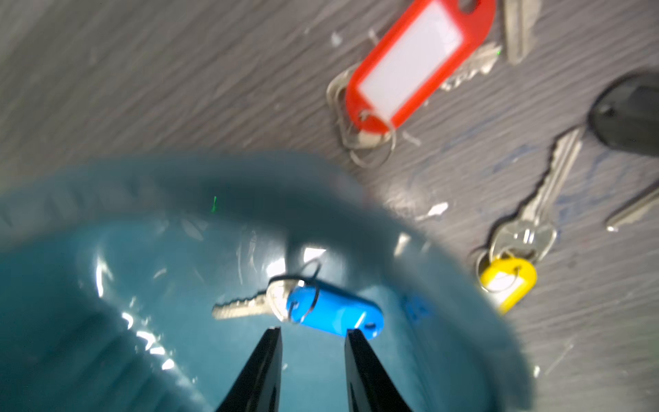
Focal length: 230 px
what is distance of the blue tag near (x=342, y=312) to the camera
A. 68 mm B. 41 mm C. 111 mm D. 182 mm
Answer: C.
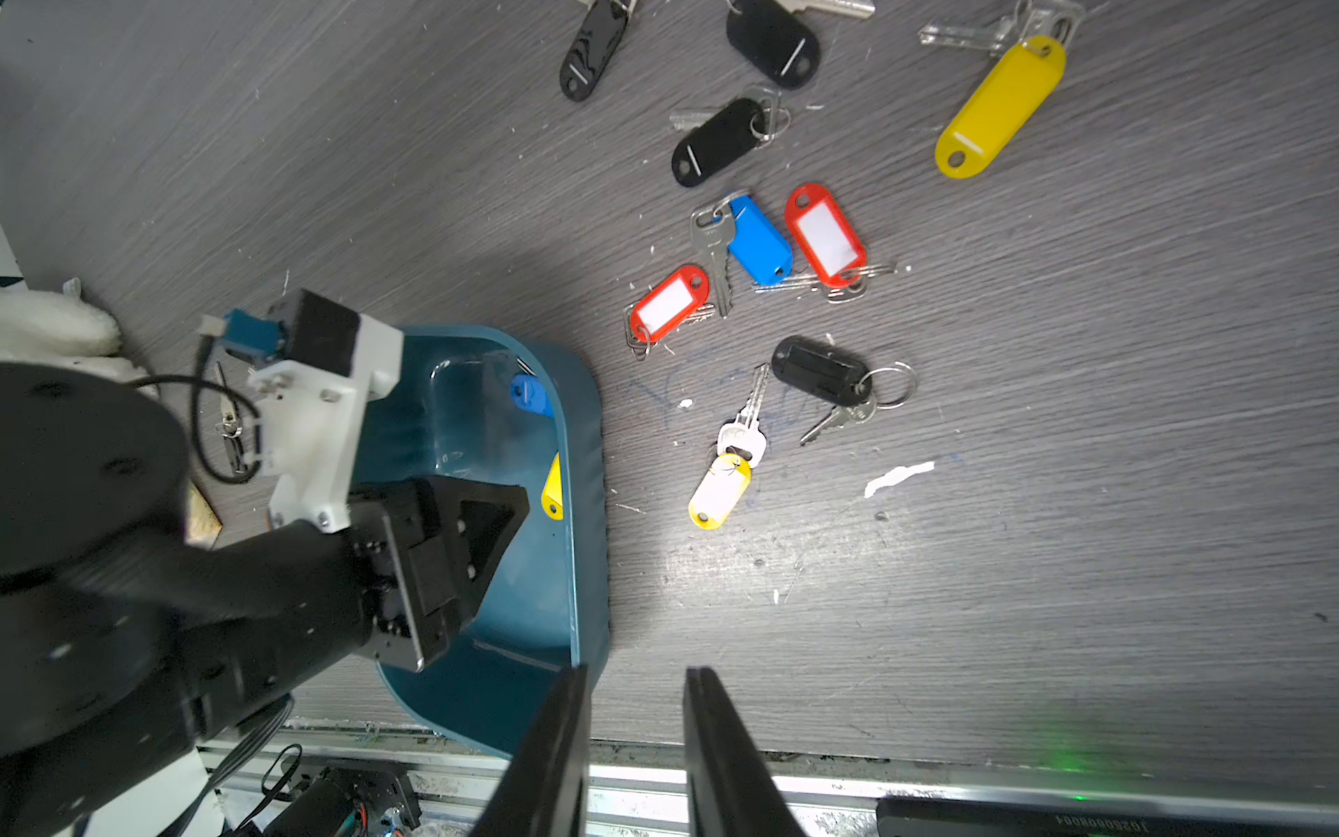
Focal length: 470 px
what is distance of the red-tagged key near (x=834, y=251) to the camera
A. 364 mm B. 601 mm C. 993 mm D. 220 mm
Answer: D.
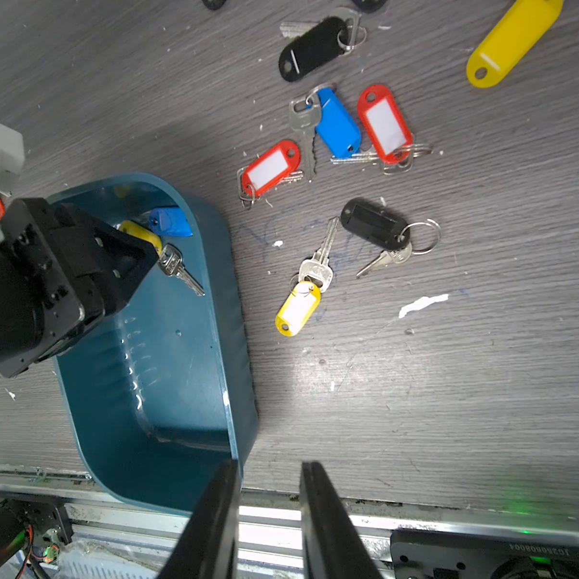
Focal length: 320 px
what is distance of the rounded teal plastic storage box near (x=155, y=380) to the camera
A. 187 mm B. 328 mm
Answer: B.
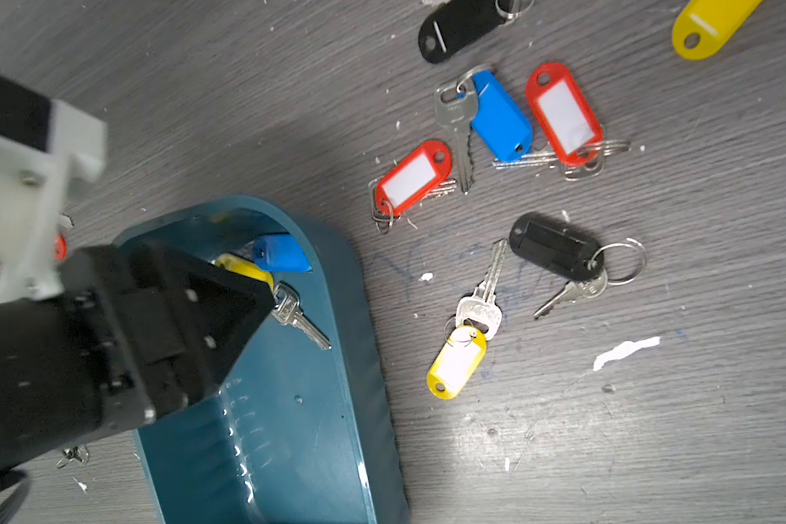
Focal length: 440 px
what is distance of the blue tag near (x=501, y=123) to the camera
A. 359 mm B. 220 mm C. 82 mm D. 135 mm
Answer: B.
